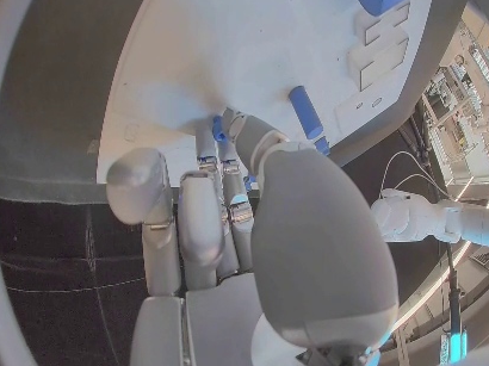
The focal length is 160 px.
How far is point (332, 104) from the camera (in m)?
0.207
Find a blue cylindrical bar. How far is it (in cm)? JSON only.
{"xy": [301, 101], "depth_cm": 14.1}
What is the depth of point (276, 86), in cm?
14.6
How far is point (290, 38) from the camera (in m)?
0.107
